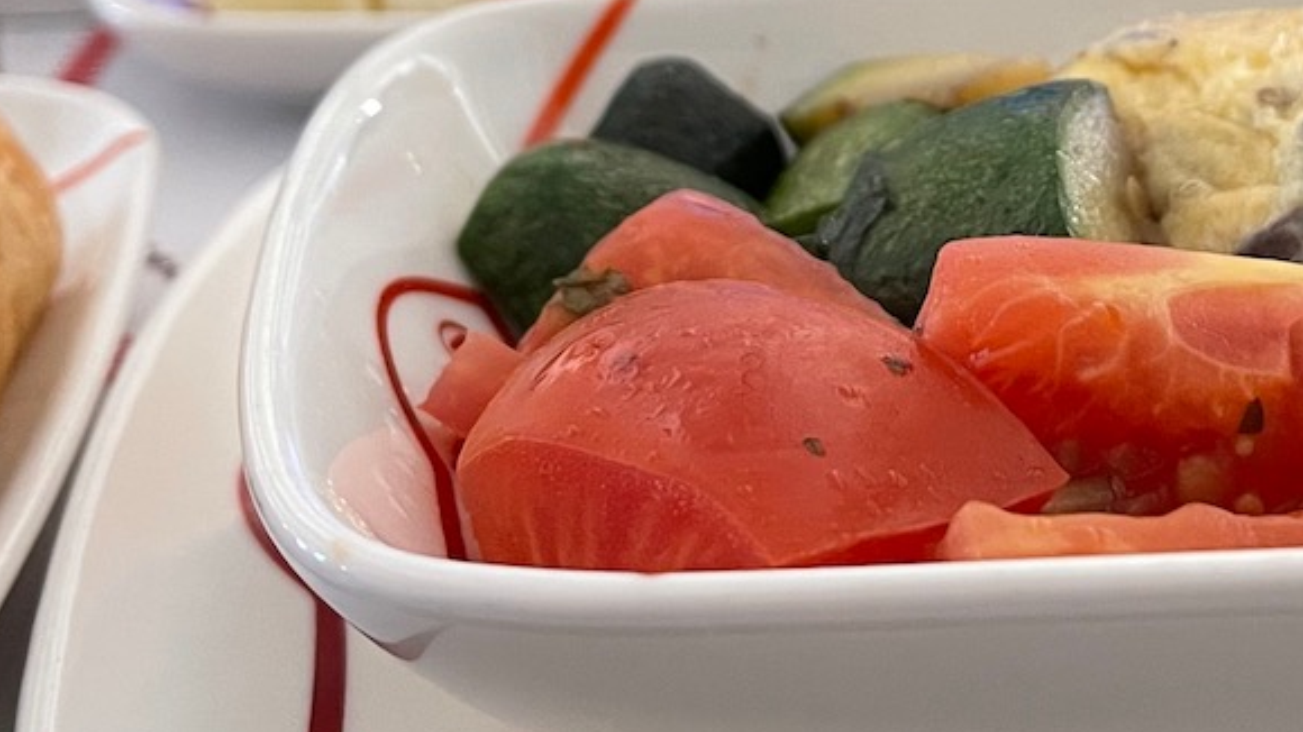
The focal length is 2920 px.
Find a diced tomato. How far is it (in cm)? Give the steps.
Location: (737, 438)
Opposite edges: (468, 452), (1034, 438)
Size in pixels = √((1034 − 468)² + (452 − 438)²) = 566 px
Real size ≈ 4.2 cm
Distance = focal length × real size / size in pixels = 2920 × 4.2 / 566 = 21.7 cm
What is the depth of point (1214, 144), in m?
0.253
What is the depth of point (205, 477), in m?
0.257
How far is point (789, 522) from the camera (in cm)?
20.8
